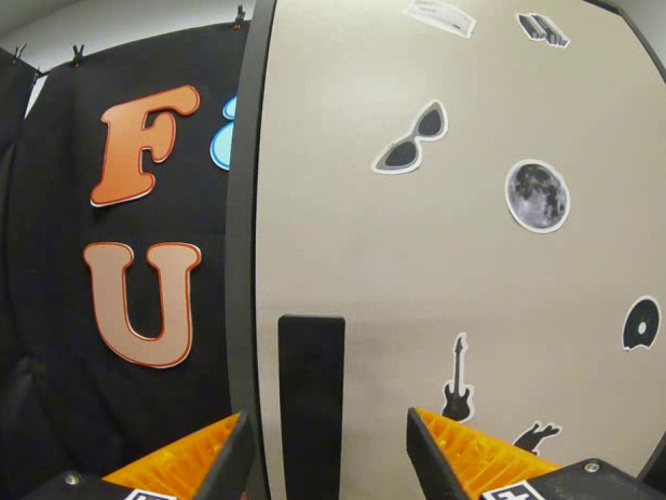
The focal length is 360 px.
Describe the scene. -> A pale panel with a dark edge and a black vertical strip fills most of the view, decorated with black-and-white cutouts. To its left, a black cloth held up by clips carries large orange and pinkish letters and part of a blue shape. Two orange gripper fingers reach in from the bottom.
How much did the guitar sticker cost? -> Can't tell from the photo.
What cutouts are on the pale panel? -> Sunglasses, a moon, a guitar, a dark rounded shape with a pale centre, and a few others that are hard to identify.
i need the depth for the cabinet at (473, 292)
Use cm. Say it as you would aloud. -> Seventeen centimetres
